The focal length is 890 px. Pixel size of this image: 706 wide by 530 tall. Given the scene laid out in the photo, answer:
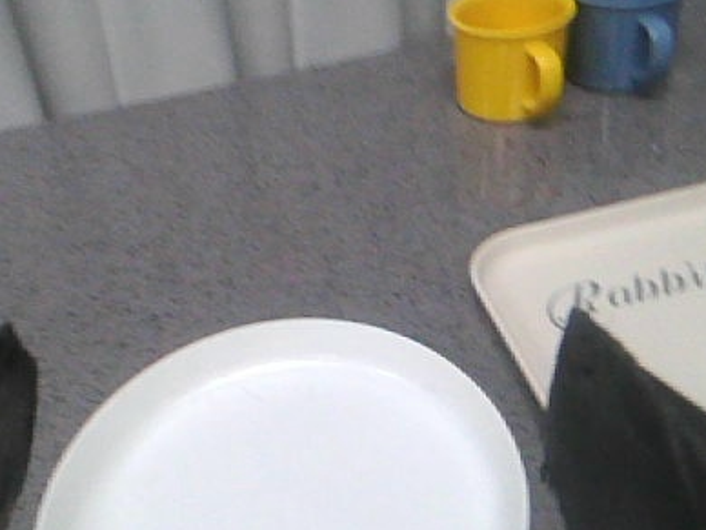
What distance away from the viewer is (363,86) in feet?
2.12

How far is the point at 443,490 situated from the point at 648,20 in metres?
0.33

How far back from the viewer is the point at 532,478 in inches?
14.97

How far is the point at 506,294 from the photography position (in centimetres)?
45.5

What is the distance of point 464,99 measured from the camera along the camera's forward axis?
595 mm

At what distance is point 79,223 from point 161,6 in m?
0.18

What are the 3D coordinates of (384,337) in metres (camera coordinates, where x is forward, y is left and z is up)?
(0.418, -0.014, -0.033)

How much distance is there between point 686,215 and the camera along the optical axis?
48.2 cm

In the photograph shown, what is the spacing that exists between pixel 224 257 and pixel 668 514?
429 mm

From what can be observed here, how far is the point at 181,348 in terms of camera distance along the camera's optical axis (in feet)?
1.49

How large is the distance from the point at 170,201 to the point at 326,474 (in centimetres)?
23.2

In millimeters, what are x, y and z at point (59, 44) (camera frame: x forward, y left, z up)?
(634, 216, 161)

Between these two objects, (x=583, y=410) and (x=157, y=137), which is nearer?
(x=583, y=410)

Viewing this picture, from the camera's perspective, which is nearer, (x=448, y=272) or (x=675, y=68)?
(x=448, y=272)

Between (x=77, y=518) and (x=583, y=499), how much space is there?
0.31 metres

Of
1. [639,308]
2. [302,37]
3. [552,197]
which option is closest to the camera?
[639,308]

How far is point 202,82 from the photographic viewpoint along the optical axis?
0.67m

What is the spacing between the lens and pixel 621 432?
0.316ft

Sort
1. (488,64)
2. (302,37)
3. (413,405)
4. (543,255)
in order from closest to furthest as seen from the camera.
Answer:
(413,405), (543,255), (488,64), (302,37)

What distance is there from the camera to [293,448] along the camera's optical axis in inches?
15.67

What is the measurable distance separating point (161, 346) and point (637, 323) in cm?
23.1

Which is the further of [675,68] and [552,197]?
[675,68]

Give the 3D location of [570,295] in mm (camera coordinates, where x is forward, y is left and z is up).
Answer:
(447, -105, -14)
